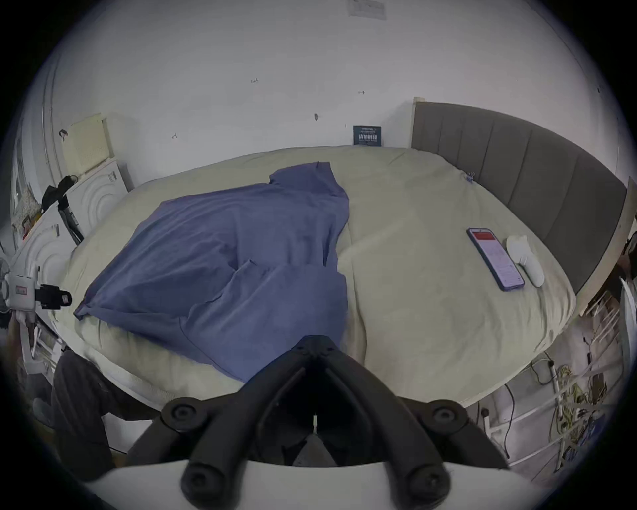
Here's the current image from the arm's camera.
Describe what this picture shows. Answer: A black gripper faces a bed with a pale greenish sheet, on which lie a blue-purple garment, a phone and a small white object, with a grey headboard on the right and a white wall behind.
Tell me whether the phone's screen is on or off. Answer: The phone's screen is on.
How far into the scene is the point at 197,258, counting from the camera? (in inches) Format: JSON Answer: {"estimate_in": 11.8}
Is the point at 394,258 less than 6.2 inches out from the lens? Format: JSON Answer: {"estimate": false}
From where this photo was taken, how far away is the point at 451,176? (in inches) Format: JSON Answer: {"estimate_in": 19.4}
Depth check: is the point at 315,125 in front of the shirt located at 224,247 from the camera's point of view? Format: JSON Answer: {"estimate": false}
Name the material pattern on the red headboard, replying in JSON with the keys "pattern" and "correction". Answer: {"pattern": "vertical channels", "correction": "The headboard is grey, not red."}
